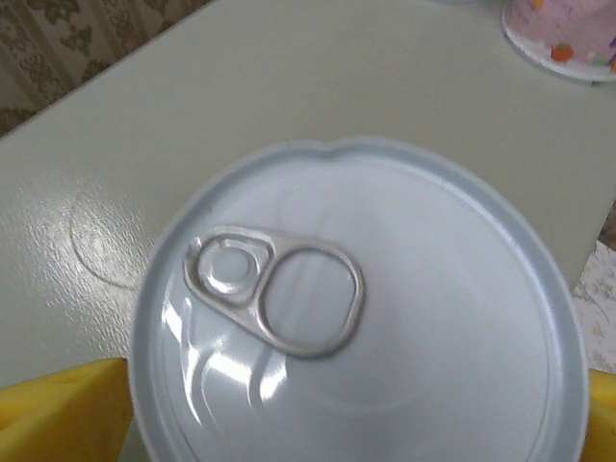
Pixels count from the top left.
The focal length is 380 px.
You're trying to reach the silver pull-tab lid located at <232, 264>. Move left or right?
Left
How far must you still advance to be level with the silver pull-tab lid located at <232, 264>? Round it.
Around 0.02 meters
